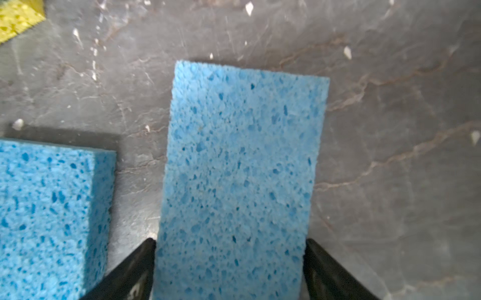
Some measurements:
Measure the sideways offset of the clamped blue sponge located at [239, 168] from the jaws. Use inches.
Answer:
0.1 in right
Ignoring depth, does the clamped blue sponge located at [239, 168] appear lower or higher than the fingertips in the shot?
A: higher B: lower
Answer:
A
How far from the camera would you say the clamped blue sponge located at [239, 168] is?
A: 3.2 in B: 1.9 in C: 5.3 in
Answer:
A
